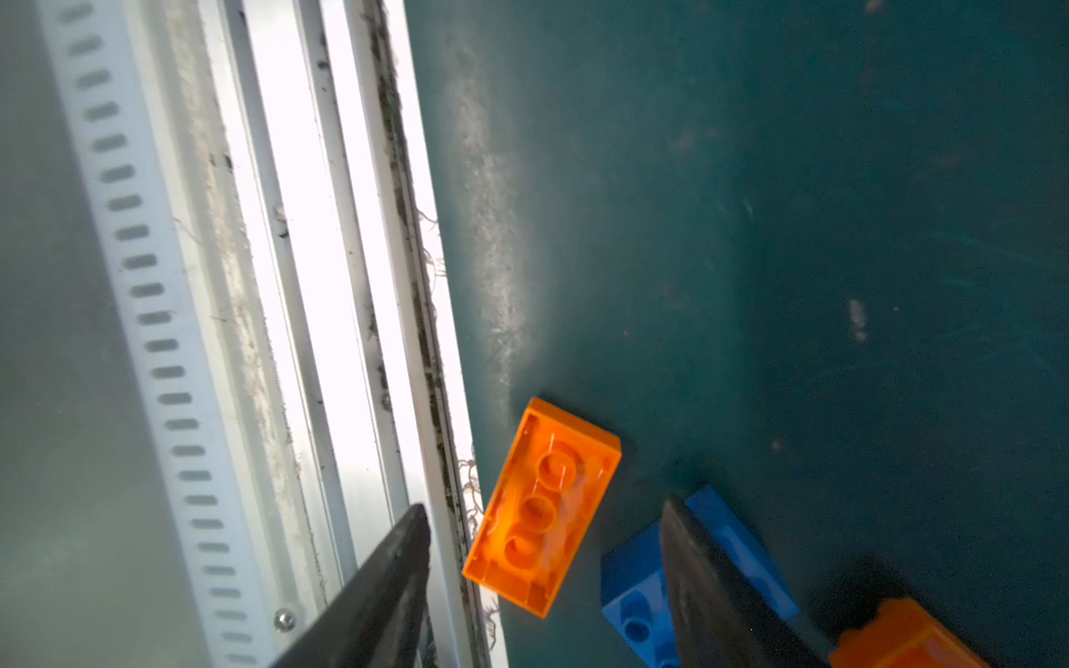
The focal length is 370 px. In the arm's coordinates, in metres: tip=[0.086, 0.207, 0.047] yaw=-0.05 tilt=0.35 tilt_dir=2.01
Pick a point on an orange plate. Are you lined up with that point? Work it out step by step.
Orange plate: pixel (562, 460)
Spot straight below the gripper: (546, 464)
Offset right in the image: about 0.005 m
Offset up in the image: about 0.001 m
Image right, in the arm's axes = (cos(yaw), sin(yaw)) = (cos(-0.05), sin(-0.05)) = (0.999, -0.050)
Image up, in the arm's axes = (-sin(yaw), cos(yaw)) = (0.050, 0.999)
Move = offset right * image right + offset up * image up = 0.005 * (0.999, -0.050) + 0.001 * (0.050, 0.999) = (0.005, 0.001) m
Goal = tip + move = (0.086, 0.207) + (0.005, 0.001) = (0.091, 0.208) m
Length of the move = sqrt(0.005^2 + 0.001^2) = 0.005 m
Lined up (within 0.02 m)? 0.005 < 0.02, so yes
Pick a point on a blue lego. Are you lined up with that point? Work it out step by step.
Blue lego: pixel (636, 613)
Spot straight below the gripper: (546, 464)
Offset right in the image: about 0.029 m
Offset up in the image: about -0.039 m
Image right, in the arm's axes = (cos(yaw), sin(yaw)) = (cos(-0.05), sin(-0.05)) = (0.999, -0.050)
Image up, in the arm's axes = (-sin(yaw), cos(yaw)) = (0.050, 0.999)
Move = offset right * image right + offset up * image up = 0.029 * (0.999, -0.050) + (-0.039) * (0.050, 0.999) = (0.027, -0.040) m
Goal = tip + move = (0.086, 0.207) + (0.027, -0.040) = (0.113, 0.167) m
Length of the move = sqrt(0.027^2 + (-0.040)^2) = 0.048 m
Lined up (within 0.02 m)? 0.048 >= 0.02, so no
